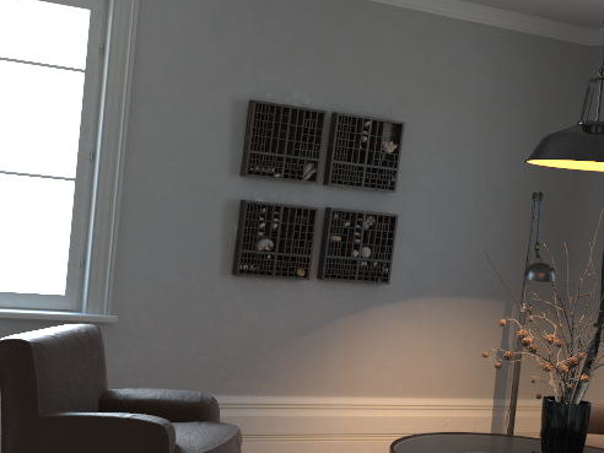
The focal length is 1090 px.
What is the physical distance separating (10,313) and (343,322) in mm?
2008

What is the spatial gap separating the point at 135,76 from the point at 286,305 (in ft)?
5.08

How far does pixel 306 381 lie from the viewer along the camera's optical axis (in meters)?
6.26

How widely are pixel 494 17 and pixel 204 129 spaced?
2063mm

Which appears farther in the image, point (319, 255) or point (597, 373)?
point (597, 373)

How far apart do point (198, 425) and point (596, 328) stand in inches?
130

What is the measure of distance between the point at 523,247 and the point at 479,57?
123 cm

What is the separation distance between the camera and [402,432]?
21.6 ft

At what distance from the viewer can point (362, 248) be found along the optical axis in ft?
20.8

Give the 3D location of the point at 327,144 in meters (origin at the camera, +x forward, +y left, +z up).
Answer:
(6.25, -0.14, 0.47)

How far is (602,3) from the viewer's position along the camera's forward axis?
6.37 m

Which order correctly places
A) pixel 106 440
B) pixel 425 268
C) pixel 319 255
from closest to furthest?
pixel 106 440, pixel 319 255, pixel 425 268

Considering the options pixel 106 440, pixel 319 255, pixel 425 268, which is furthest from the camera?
pixel 425 268

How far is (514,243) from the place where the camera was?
23.0 feet

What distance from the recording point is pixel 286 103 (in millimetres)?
6094

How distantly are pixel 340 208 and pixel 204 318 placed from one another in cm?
105

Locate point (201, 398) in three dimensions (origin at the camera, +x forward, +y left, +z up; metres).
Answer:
(4.73, 0.44, -0.75)

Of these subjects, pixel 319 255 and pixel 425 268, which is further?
pixel 425 268

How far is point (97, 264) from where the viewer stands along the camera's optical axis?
554 centimetres

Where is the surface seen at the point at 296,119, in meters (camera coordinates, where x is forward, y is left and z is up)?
(6.05, 0.03, 0.59)

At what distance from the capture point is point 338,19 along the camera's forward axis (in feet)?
20.5

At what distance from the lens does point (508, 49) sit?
690 cm

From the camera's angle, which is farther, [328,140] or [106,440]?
[328,140]
